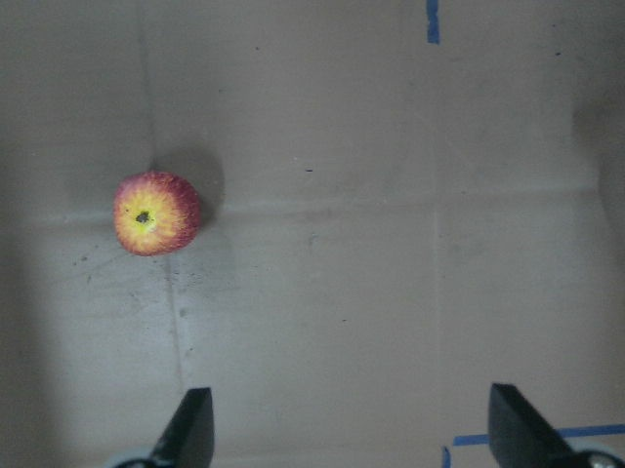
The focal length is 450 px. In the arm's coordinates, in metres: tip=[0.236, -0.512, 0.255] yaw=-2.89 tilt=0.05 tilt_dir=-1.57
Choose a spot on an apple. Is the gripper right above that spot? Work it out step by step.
Apple: pixel (157, 204)
Spot straight below the gripper: (325, 278)
Offset right in the picture ≈ -0.128 m
Offset up in the picture ≈ 0.070 m
Picture right, in the arm's axes = (cos(yaw), sin(yaw)) = (cos(-2.89), sin(-2.89)) = (-0.969, -0.249)
Picture up, in the arm's axes = (-sin(yaw), cos(yaw)) = (0.249, -0.969)
Move = offset right * picture right + offset up * picture up = -0.128 * (-0.969, -0.249) + 0.070 * (0.249, -0.969) = (0.141, -0.036) m
New position = tip + move = (0.236, -0.512) + (0.141, -0.036) = (0.377, -0.548) m
Distance to move = sqrt(0.141^2 + (-0.036)^2) = 0.146 m
Lined up (within 0.02 m)? 0.146 >= 0.02, so no
